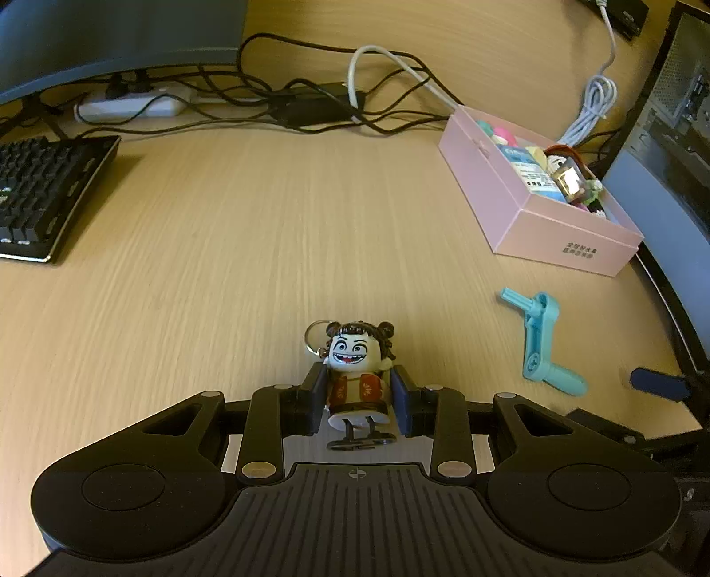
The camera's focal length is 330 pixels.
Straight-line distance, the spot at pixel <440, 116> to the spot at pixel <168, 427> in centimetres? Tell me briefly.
Roughly 49.2 cm in a straight line.
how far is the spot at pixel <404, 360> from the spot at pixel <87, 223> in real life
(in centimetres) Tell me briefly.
Around 26.1 cm.
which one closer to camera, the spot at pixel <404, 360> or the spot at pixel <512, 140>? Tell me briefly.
Closer: the spot at pixel <404, 360>
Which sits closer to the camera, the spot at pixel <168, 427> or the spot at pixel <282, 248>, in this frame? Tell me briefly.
The nearer one is the spot at pixel <168, 427>.
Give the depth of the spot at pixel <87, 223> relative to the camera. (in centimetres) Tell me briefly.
The camera is 19.6 cm from the spot at pixel <87, 223>.
